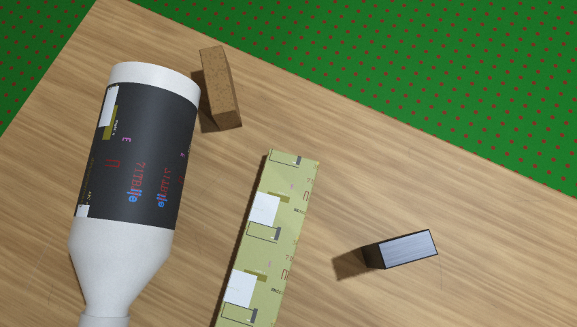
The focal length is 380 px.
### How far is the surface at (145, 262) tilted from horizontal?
63 degrees

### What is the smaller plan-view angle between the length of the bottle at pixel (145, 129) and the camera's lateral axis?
83 degrees

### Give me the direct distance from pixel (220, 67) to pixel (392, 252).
17.6 cm

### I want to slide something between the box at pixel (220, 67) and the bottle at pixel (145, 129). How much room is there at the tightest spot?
0.5 cm

